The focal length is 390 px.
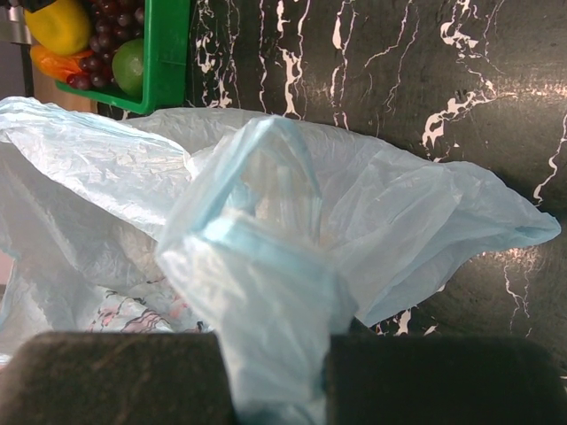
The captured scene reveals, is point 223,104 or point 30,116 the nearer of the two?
point 30,116

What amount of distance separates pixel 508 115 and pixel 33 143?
0.317 m

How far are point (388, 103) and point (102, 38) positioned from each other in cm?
37.3

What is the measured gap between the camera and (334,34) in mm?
350

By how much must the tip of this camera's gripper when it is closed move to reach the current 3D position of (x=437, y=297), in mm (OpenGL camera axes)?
(129, -53, -177)

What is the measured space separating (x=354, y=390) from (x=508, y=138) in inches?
11.70

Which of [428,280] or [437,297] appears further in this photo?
[437,297]

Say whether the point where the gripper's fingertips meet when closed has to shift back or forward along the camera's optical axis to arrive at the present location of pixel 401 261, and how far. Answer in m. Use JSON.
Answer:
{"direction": "forward", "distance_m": 0.078}

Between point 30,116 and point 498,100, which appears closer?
point 30,116

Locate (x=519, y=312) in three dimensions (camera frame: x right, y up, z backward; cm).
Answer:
(18.2, -7.8, -28.5)

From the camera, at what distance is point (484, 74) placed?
277 millimetres

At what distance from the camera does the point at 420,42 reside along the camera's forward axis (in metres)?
0.303

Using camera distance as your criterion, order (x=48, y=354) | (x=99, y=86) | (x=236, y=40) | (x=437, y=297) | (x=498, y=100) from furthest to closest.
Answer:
(x=99, y=86)
(x=236, y=40)
(x=437, y=297)
(x=498, y=100)
(x=48, y=354)

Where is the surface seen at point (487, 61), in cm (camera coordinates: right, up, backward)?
(15.0, 11.1, -27.4)

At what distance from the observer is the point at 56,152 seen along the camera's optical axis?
9.04 inches

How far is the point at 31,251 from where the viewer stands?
32.7 cm

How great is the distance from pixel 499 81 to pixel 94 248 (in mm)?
358

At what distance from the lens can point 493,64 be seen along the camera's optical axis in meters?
0.272

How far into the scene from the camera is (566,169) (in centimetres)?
25.3

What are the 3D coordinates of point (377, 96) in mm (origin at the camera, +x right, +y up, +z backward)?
(83, 101, -332)

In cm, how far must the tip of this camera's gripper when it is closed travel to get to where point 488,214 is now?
16.6

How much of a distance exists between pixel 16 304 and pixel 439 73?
0.390 metres

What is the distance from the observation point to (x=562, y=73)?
9.73 inches

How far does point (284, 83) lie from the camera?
0.394m

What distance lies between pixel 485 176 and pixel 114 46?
46.0 centimetres

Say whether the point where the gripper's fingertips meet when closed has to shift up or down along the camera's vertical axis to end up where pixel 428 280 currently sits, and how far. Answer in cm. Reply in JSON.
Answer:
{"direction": "down", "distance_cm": 3.0}

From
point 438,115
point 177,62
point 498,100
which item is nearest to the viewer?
point 498,100
